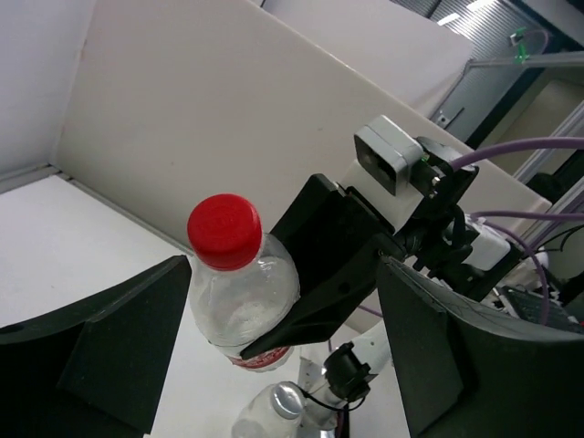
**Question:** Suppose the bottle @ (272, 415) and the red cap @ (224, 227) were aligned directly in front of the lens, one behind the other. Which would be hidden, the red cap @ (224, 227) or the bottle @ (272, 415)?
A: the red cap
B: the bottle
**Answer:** B

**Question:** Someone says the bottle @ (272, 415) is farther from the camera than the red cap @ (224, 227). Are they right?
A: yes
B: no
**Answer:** A

